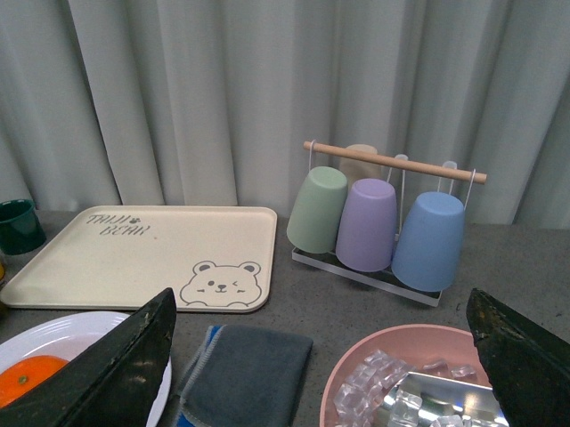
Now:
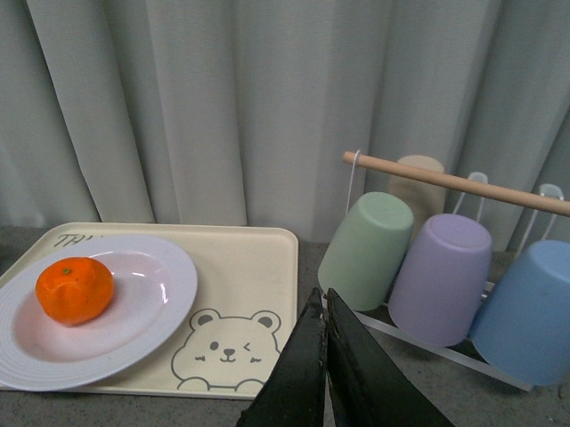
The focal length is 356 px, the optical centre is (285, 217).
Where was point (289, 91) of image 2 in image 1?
[265, 98]
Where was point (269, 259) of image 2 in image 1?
[254, 229]
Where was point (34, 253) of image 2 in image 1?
[71, 228]
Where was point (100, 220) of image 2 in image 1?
[121, 203]
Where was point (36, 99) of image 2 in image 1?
[77, 107]
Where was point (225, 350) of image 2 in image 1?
[219, 286]
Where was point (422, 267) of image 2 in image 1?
[350, 213]
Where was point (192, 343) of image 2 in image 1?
[195, 282]
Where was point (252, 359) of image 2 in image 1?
[238, 291]
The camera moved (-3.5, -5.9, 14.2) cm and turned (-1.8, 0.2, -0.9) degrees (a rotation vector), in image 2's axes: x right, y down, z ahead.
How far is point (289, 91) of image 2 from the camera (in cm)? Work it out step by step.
Same point in image 1: (265, 98)
Lens distortion: small
Corrected for the turn = (265, 98) rotated by (1.8, -0.2, 0.9) degrees = (266, 85)
Parallax in x = 266 - 289 = -23 px
Pixels from centre = 266 - 285 = -19 px
Depth = (focal length * move right - pixels from centre * move ahead) / parallax = (356 * (-3.5) - (-19) * 14.2) / (-23) = (-1246 - (-269.8)) / (-23) = -976.2 / (-23) = 42.4 cm
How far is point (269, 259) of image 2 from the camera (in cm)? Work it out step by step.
Same point in image 1: (254, 229)
Lens distortion: small
Corrected for the turn = (254, 229) rotated by (1.8, -0.2, 0.9) degrees = (253, 217)
Parallax in y = 217 - 259 = -42 px
Pixels from centre = 217 - 217 = 0 px
Depth = (focal length * move down - pixels from centre * move ahead) / parallax = (356 * (-5.9) - 0 * 14.2) / (-42) = (-2100.4 - 0) / (-42) = -2100.4 / (-42) = 50.0 cm
